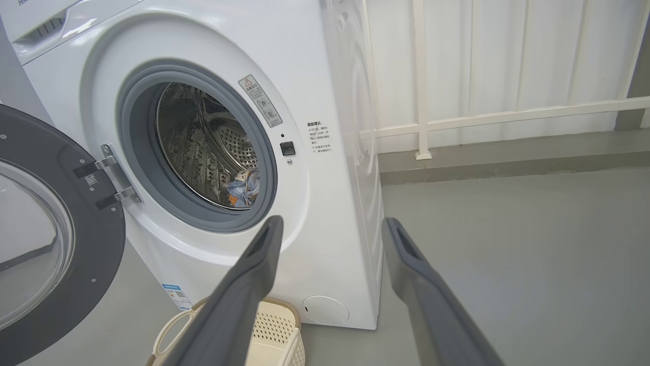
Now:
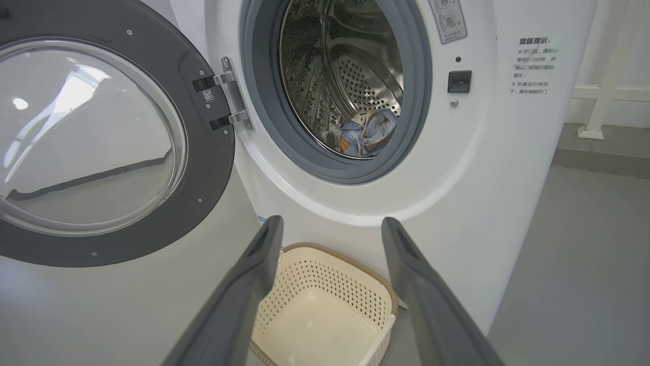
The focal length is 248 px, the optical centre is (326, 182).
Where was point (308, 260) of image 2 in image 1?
hidden
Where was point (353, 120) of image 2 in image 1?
[236, 178]
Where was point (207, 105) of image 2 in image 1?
[91, 189]
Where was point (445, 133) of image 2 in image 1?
[291, 181]
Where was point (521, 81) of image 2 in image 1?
[316, 145]
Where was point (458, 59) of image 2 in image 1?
[282, 135]
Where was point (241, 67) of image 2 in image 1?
[122, 151]
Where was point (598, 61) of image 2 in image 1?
[412, 106]
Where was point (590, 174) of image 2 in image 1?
[429, 182]
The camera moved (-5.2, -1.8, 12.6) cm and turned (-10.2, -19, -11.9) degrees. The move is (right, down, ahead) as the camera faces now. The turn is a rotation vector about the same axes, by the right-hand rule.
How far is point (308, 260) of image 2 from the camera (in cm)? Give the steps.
Match in image 1: hidden, so can't triangulate
Depth by eye ≈ 56.7 cm
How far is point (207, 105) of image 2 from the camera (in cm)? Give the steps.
Match in image 1: (91, 189)
Lens distortion: too large to triangulate
Depth by eye ≈ 44.8 cm
